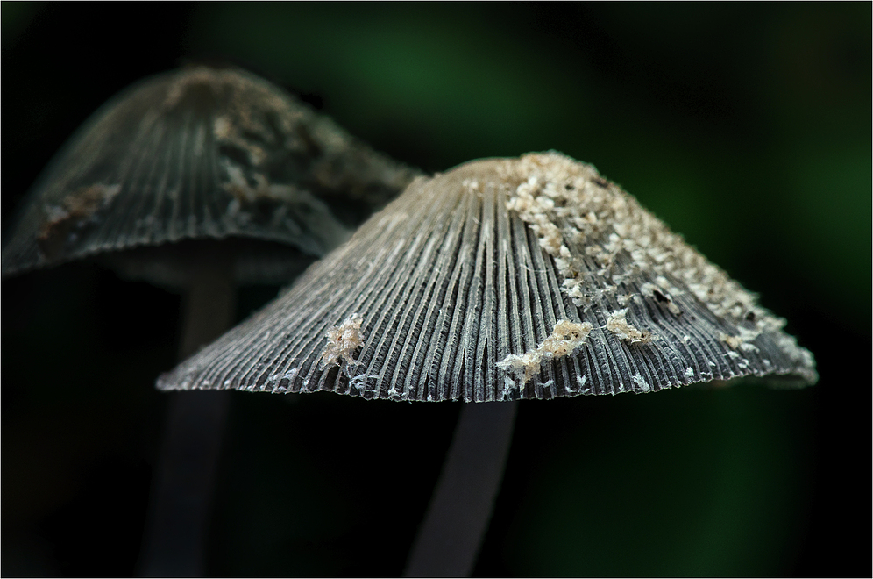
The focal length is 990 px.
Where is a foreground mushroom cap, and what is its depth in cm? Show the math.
Location: (505, 300)
Edges: (158, 384), (784, 321)
Size in pixels = √((784 - 158)² + (384 - 321)²) = 629 px
True size ≈ 3.0 cm
Depth = focal length · true size / size in pixels = 990 · 3.0 / 629 = 4.7 cm
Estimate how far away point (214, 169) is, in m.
0.06
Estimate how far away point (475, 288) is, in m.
0.05
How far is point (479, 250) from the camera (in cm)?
4.8
